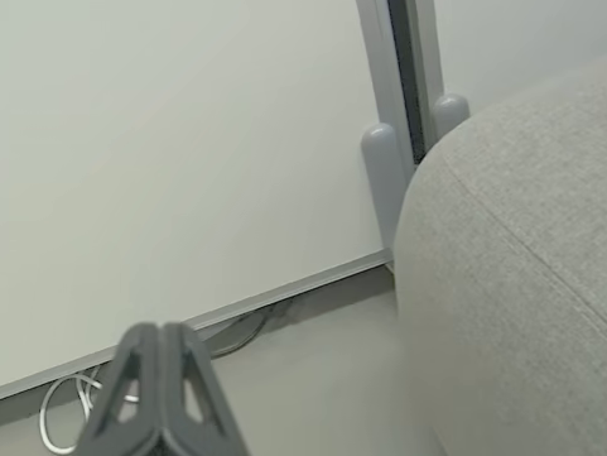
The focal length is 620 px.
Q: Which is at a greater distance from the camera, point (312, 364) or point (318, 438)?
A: point (312, 364)
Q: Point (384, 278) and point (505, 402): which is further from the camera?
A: point (384, 278)
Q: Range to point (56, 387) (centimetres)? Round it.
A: 84
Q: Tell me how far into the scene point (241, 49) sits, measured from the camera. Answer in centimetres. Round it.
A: 65
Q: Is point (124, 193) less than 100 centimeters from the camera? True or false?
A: True.
